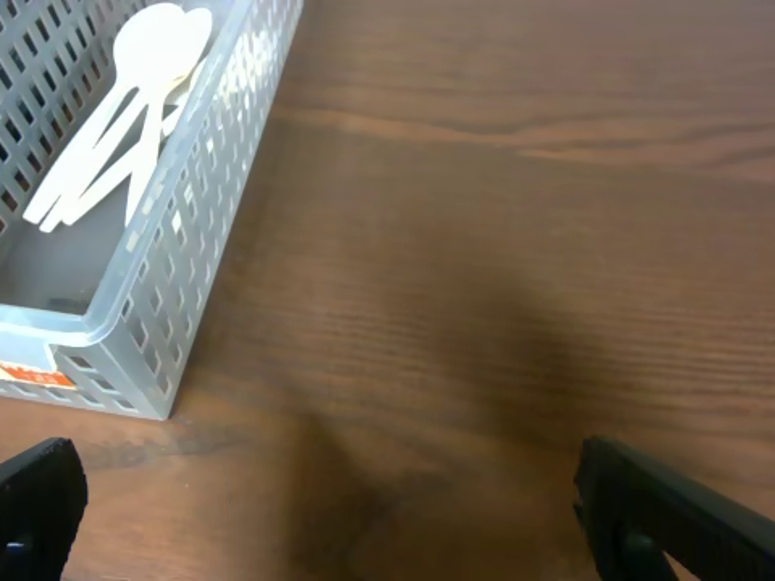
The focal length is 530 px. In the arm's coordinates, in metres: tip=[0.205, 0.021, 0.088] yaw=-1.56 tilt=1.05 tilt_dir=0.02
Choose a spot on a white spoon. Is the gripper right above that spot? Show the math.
White spoon: at (63, 183)
Going straight down, the gripper lands at: (326, 563)
Error right in the picture ≈ -0.134 m
Error up in the picture ≈ 0.172 m
Picture right, in the arm's axes = (cos(yaw), sin(yaw)) = (cos(-1.56), sin(-1.56)) = (0.011, -1.000)
Picture up, in the arm's axes = (-sin(yaw), cos(yaw)) = (1.000, 0.011)
Move = error right × picture right + error up × picture up = -0.134 × (0.011, -1.000) + 0.172 × (1.000, 0.011) = (0.171, 0.136) m
New position = tip + move = (0.205, 0.021) + (0.171, 0.136) = (0.376, 0.157) m
Length of the move = √(0.171² + 0.136²) = 0.218 m
Lined up (within 0.02 m)? 0.218 ≥ 0.02, so no
